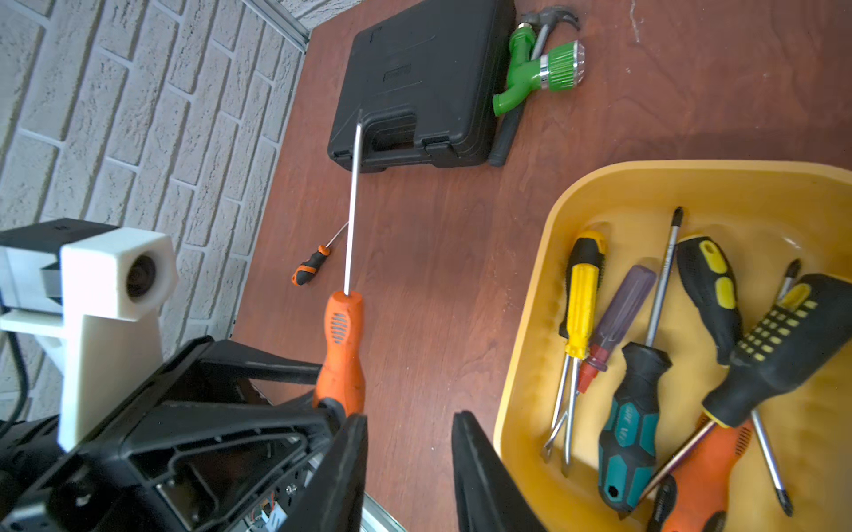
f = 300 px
Is the gripper going to be short of the handle at pixel column 628, row 449 even after moving 14 cm in the direction it points? Format: JSON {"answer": false}
Left/right offset of the handle at pixel column 628, row 449 with respect to the end effector? [centimetres] Roughly is fine. Format: JSON Use signs: + is right. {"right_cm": 15}
